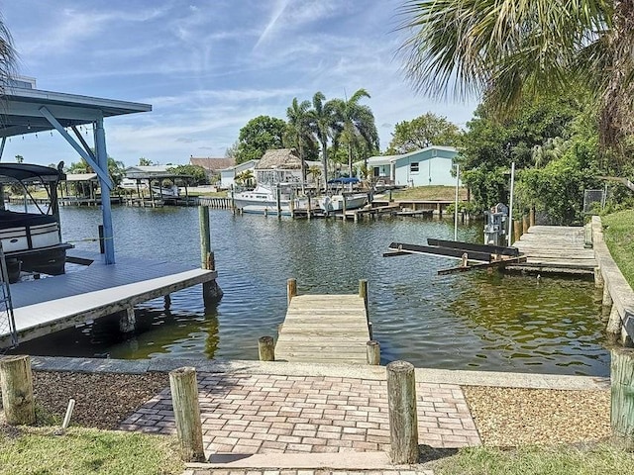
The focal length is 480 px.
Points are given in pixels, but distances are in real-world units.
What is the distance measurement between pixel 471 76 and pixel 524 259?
9.76m

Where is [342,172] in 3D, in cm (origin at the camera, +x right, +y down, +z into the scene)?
(330, -849, 6250)

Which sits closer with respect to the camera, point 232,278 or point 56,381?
point 56,381

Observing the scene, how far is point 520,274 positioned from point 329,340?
8.69 metres

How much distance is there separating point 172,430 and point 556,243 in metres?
14.8

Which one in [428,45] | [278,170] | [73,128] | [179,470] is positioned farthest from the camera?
[278,170]

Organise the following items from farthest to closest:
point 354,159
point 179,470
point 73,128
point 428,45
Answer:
1. point 354,159
2. point 73,128
3. point 428,45
4. point 179,470

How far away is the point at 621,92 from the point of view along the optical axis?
4559mm

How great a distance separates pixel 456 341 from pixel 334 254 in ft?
34.0

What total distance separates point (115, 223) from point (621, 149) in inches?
1463

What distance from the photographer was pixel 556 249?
14805 mm

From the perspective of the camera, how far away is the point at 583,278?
13477mm

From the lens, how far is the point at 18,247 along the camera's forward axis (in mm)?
11312

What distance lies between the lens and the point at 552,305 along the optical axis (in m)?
11.5

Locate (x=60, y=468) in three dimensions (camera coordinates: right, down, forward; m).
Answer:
(-1.90, 1.72, 3.55)

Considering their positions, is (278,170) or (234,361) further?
(278,170)

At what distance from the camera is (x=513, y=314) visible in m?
11.0

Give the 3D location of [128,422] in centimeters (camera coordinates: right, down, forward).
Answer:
(-184, 180, 466)

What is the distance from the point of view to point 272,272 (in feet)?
53.7

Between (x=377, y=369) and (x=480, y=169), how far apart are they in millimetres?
25317

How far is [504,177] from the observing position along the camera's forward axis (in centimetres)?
2703

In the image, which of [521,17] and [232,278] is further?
[232,278]

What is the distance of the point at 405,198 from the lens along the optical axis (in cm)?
3888
